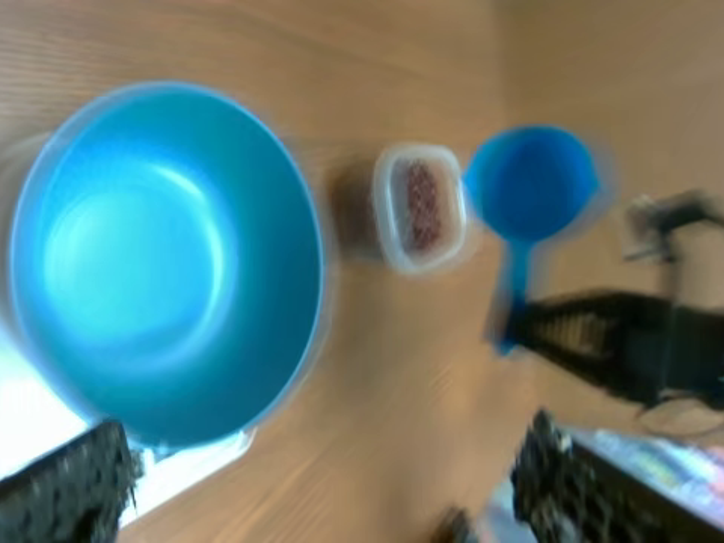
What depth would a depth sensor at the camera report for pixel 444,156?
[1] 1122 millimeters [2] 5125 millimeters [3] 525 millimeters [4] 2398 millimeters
3

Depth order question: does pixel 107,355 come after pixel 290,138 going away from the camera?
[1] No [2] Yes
1

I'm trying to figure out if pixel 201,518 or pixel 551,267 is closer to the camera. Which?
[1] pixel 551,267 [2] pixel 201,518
2

